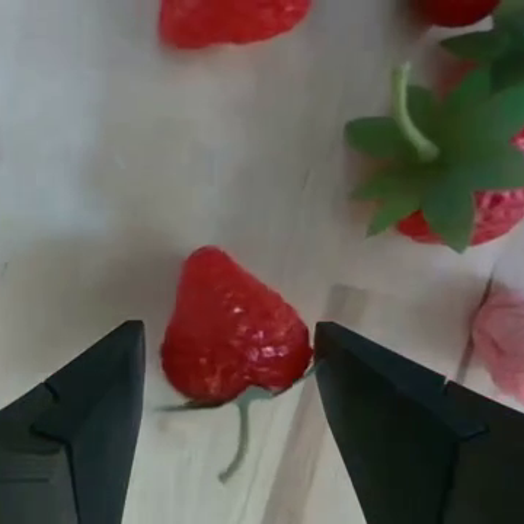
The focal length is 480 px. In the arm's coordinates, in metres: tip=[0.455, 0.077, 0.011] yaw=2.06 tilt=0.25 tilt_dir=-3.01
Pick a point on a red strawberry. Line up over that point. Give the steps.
Red strawberry: pixel (233, 331)
Where the gripper would land: (242, 343)
Error right in the image ≈ -0.004 m
Error up in the image ≈ 0.007 m
Image right, in the arm's axes = (cos(yaw), sin(yaw)) = (cos(2.06), sin(2.06)) = (-0.470, 0.883)
Image up, in the arm's axes = (-sin(yaw), cos(yaw)) = (-0.883, -0.470)
Move = error right × image right + error up × image up = -0.004 × (-0.470, 0.883) + 0.007 × (-0.883, -0.470) = (-0.004, -0.007) m
Goal = tip + move = (0.455, 0.077) + (-0.004, -0.007) = (0.451, 0.070) m
Distance to move = √((-0.004)² + (-0.007)²) = 0.008 m
Lined up before the move (within 0.02 m)? 0.008 < 0.02, so yes
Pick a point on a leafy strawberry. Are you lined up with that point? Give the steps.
Leafy strawberry: pixel (469, 189)
Where the gripper would land: (242, 343)
Error right in the image ≈ 0.046 m
Error up in the image ≈ 0.035 m
Image right, in the arm's axes = (cos(yaw), sin(yaw)) = (cos(2.06), sin(2.06)) = (-0.470, 0.883)
Image up, in the arm's axes = (-sin(yaw), cos(yaw)) = (-0.883, -0.470)
Move = error right × image right + error up × image up = 0.046 × (-0.470, 0.883) + 0.035 × (-0.883, -0.470) = (-0.053, 0.024) m
Goal = tip + move = (0.455, 0.077) + (-0.053, 0.024) = (0.402, 0.101) m
Distance to move = √((-0.053)² + 0.024²) = 0.058 m
Lined up (within 0.02 m)? 0.058 ≥ 0.02, so no
